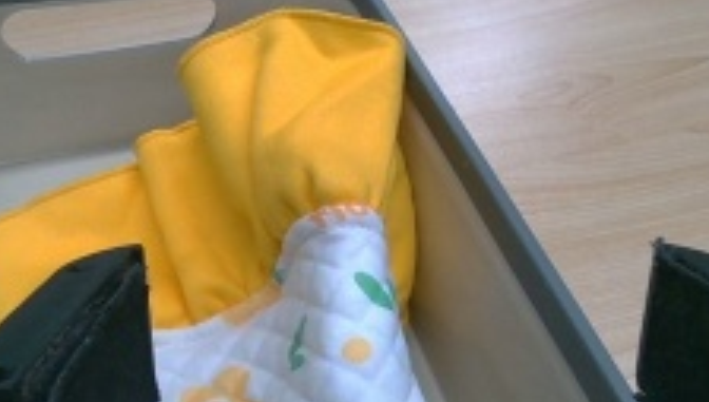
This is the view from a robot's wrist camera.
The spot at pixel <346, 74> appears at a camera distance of two hundred twenty millimetres.
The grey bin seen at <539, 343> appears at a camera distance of one hundred eighty-five millimetres.
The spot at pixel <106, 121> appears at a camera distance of three hundred seven millimetres.
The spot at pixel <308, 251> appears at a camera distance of one hundred ninety millimetres.
